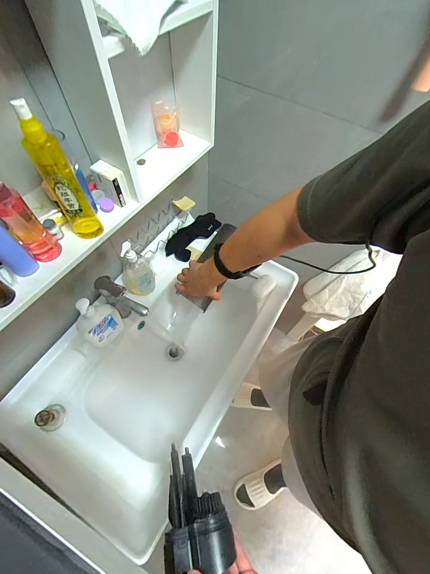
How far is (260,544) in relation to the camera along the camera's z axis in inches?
44.01

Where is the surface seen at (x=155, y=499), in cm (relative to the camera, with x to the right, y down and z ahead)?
(-13.6, 48.8, 58.1)

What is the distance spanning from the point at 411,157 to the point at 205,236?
0.74 m

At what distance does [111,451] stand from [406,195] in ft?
2.52

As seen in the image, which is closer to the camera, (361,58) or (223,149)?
(361,58)

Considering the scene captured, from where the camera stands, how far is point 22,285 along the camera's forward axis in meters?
0.42

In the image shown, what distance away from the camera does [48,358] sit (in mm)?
676

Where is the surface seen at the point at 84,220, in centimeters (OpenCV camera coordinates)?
(-24.3, -12.4, 47.0)

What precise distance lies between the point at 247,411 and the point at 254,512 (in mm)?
420

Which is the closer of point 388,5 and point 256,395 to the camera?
point 388,5

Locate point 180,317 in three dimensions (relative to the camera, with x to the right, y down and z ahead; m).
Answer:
(-0.120, 0.107, 0.877)

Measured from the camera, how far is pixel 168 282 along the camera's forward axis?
0.88 m

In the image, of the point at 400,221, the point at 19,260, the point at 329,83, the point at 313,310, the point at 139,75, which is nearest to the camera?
the point at 400,221

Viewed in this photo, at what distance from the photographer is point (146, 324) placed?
820mm

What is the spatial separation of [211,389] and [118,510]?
1.282 feet

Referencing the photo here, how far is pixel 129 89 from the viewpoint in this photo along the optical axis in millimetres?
488

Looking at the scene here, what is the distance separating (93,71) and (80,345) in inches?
25.02

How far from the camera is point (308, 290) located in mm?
1061

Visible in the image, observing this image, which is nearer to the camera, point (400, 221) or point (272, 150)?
point (400, 221)

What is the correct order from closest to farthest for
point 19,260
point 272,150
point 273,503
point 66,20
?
point 66,20
point 19,260
point 272,150
point 273,503

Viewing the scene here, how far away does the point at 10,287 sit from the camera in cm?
41.4

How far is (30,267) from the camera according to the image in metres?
0.43

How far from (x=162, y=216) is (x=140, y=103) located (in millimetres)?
334
